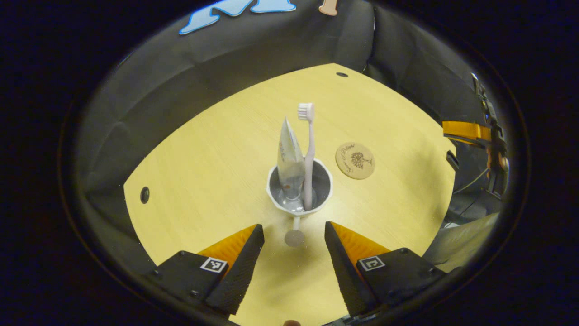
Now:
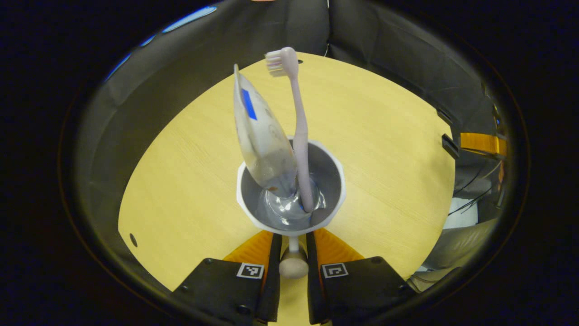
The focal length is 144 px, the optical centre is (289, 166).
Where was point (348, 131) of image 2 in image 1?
[380, 130]
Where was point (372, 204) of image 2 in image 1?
[393, 176]
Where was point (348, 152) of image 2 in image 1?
[380, 142]
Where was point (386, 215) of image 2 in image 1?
[402, 186]
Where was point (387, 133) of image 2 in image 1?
[404, 138]
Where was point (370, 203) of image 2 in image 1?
[392, 174]
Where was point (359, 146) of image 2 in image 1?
[386, 140]
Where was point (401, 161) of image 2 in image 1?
[411, 156]
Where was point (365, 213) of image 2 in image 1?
[389, 180]
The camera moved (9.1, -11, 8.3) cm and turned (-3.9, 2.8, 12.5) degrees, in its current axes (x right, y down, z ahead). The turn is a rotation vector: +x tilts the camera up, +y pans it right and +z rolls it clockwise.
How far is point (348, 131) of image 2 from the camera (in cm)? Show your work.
Match in image 1: (380, 130)
Lens distortion: too large to triangulate
Depth by eye ≈ 24.6 cm
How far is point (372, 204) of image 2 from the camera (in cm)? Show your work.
Match in image 1: (393, 176)
Lens distortion: too large to triangulate
Depth by eye ≈ 19.0 cm
